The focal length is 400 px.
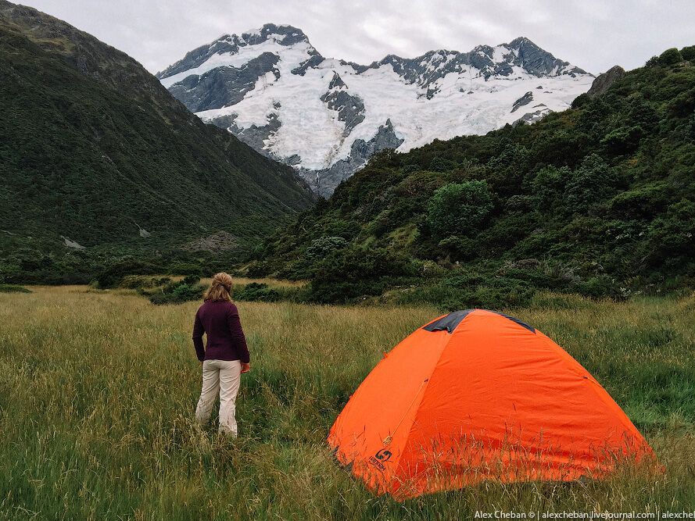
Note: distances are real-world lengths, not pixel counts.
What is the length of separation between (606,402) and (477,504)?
2090mm

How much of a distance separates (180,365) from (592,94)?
169 feet

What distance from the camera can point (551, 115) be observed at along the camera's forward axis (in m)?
34.9

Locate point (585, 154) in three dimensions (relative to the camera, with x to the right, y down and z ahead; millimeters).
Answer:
(13316, -5962, 22637)

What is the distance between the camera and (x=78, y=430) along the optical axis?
12.3ft

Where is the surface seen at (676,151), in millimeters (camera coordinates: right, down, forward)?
(14775, -4916, 18211)

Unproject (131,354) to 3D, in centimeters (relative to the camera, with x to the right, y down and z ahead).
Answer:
(-354, 154, 647)

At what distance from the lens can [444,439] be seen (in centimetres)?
347

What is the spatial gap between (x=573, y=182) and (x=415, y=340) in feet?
62.7

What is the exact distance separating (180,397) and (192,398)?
0.50 ft

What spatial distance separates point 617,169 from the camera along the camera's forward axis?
1995cm

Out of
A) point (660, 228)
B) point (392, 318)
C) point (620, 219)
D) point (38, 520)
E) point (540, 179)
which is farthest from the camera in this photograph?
point (540, 179)

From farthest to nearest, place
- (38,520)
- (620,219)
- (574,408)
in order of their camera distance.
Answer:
1. (620,219)
2. (574,408)
3. (38,520)

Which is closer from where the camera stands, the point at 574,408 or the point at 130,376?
the point at 574,408

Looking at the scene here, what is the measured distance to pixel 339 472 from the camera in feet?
10.3

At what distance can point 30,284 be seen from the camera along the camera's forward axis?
3416 cm

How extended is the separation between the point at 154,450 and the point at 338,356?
350 centimetres

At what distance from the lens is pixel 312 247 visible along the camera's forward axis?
30126mm

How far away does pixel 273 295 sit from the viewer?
20.3 meters

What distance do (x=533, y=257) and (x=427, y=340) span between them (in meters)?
15.2

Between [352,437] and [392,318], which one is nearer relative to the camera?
[352,437]

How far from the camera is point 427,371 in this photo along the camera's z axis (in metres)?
3.98

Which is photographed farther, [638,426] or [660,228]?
[660,228]
